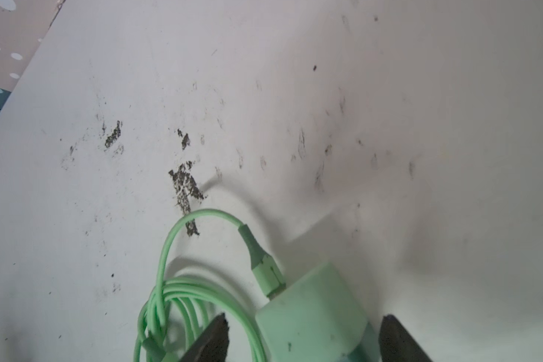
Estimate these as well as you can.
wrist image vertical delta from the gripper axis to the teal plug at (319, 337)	down: 9 millimetres
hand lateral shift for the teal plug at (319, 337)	right: 6 millimetres
